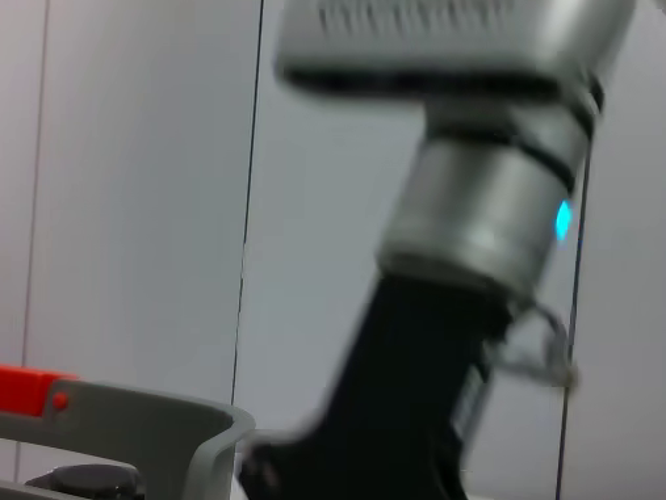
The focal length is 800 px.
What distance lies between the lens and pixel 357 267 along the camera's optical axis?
91.7 cm

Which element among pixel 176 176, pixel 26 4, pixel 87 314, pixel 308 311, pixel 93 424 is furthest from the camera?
pixel 308 311

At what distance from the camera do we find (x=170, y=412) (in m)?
0.397

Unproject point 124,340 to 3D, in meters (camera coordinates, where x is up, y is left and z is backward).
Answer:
(-0.084, 0.192, -0.735)

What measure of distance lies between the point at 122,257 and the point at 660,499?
578 mm

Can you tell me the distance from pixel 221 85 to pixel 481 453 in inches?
19.32

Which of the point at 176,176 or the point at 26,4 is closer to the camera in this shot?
the point at 26,4

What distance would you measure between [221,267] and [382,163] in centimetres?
21.9

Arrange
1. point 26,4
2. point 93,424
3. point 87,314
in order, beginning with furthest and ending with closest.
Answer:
point 87,314, point 26,4, point 93,424

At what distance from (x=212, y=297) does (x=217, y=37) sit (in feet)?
0.935

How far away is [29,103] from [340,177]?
40.6 cm

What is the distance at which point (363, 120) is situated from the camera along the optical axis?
918 mm

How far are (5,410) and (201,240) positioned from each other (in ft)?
1.456

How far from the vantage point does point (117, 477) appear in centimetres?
46.9

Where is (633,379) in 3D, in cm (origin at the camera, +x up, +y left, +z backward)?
(-13.2, -30.5, -82.6)

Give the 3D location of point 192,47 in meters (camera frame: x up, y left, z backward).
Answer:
(0.207, 0.143, -0.815)

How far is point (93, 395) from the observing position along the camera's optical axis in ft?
1.361

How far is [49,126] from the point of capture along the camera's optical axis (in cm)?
61.7

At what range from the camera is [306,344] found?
934 millimetres

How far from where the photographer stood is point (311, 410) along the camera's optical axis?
3.051ft

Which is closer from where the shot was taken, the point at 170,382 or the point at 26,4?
the point at 26,4

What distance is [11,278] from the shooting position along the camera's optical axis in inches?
23.18

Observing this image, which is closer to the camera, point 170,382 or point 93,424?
point 93,424
